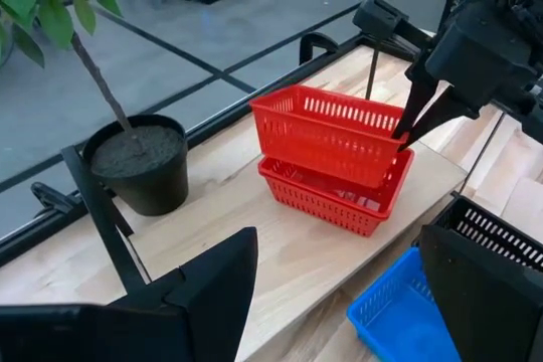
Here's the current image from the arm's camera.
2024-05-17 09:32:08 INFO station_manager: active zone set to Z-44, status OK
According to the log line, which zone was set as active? The active zone was set to Z-44.
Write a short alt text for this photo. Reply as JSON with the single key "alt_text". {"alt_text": "A robot gripper holding a red plastic basket above another red basket on a wooden surface, with a potted plant and blue and black baskets nearby"}
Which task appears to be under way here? Stacking or unstacking plastic baskets
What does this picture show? A black robot gripper holds a red plastic basket over another red one on a light wooden surface, with a potted plant to the left and blue and black baskets to the right.
